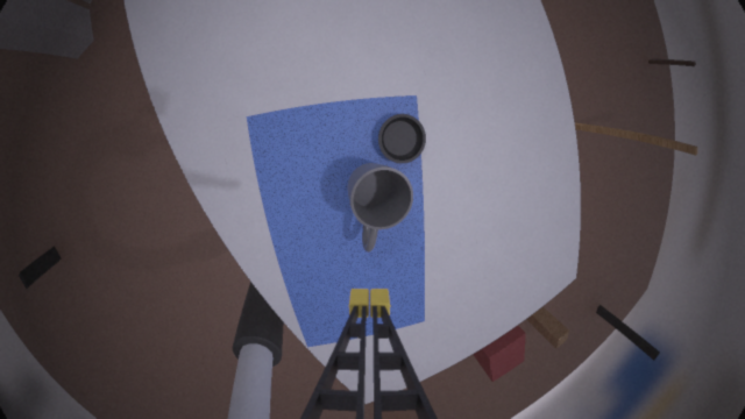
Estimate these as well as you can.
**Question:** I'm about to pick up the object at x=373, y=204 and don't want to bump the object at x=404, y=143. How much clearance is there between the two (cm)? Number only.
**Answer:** 0.9

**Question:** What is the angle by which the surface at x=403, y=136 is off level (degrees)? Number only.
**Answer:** 0

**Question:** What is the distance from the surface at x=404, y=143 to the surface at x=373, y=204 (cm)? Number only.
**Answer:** 9.1

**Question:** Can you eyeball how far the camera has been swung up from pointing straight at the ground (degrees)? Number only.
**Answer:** 23

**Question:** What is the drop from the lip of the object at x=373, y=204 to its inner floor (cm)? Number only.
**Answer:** 6.1

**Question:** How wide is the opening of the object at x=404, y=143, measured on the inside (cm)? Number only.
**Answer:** 5.6

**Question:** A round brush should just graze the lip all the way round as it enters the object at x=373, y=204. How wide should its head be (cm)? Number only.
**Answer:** 6.6

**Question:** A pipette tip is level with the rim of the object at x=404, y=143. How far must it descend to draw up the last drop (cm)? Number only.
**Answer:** 1.0

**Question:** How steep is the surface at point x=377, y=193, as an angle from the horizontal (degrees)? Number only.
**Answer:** 0

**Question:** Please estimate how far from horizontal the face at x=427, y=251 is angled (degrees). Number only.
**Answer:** 1

